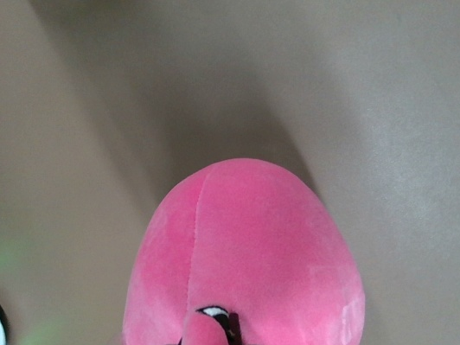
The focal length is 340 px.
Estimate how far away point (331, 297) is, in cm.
19.7
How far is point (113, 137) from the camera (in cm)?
38.5
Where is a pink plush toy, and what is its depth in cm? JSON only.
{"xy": [241, 239], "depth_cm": 18.3}
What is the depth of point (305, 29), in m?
0.302
